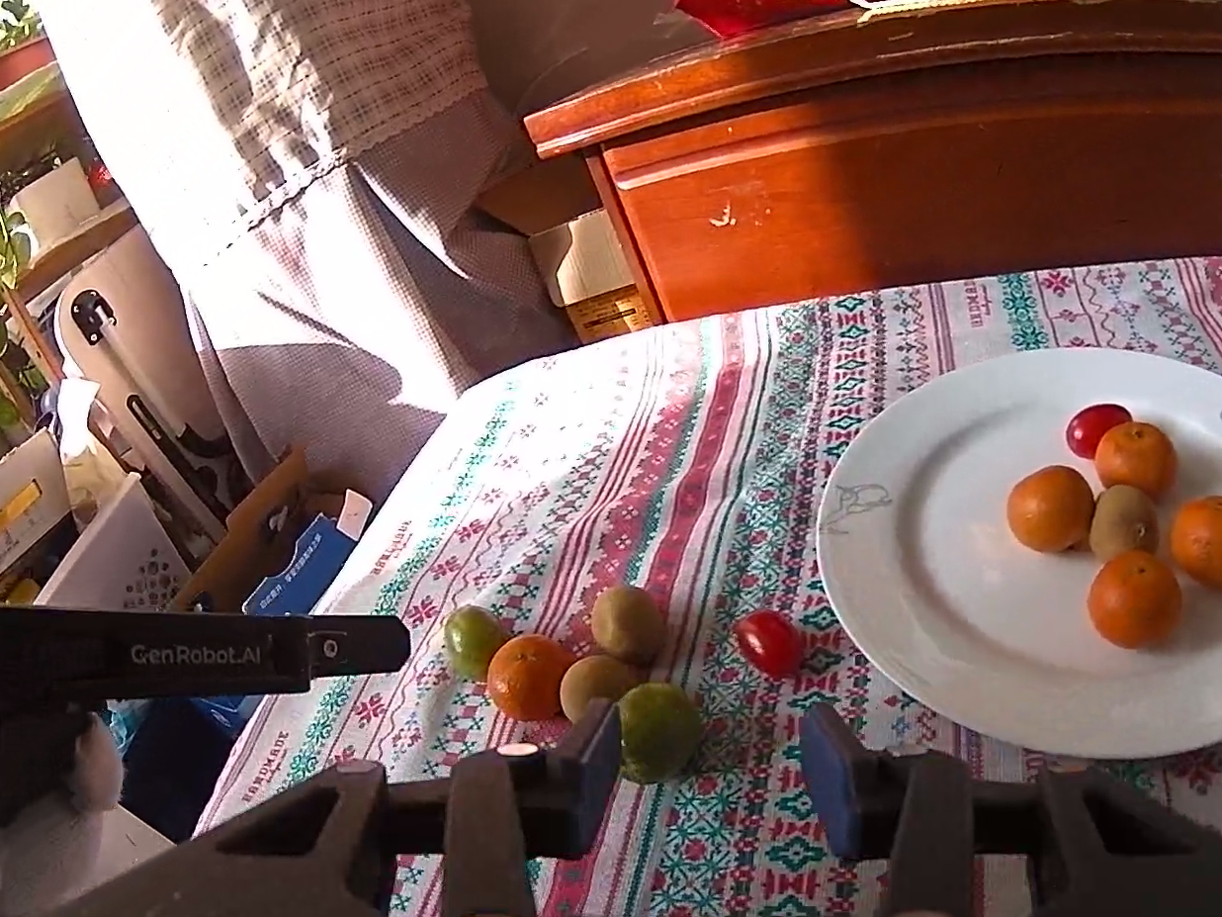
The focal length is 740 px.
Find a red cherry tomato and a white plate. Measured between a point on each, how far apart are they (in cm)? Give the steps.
Red cherry tomato: at (770, 644), depth ≈ 24.2 cm
White plate: at (914, 573), depth ≈ 24.9 cm
Gap in the image plane ≈ 5.6 cm
Depth gap = 24.9 − 24.2 = 0.7 cm
Total distance = √(gap in the image plane² + depth gap²) = √(5.6² + 0.7²) = 5.6 cm
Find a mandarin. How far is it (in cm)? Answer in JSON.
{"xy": [530, 677], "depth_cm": 25.3}
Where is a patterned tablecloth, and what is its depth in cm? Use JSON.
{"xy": [617, 494], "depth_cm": 35.5}
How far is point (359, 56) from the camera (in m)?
0.459
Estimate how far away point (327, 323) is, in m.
0.569
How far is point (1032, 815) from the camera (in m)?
0.081
